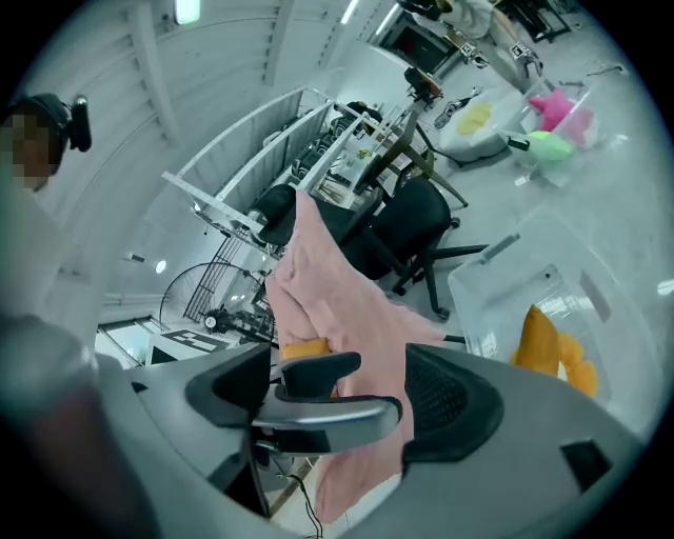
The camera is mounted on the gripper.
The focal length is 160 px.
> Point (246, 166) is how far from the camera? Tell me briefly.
The estimated depth of point (246, 166) from the camera is 0.991 metres.
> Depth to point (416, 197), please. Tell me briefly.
Point (416, 197) lies at roughly 0.675 metres from the camera.
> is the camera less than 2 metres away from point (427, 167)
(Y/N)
Y.
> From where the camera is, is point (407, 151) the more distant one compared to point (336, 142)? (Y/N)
N.
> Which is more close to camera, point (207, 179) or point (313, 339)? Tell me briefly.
From the camera's viewpoint, the closer of point (207, 179) and point (313, 339) is point (313, 339).
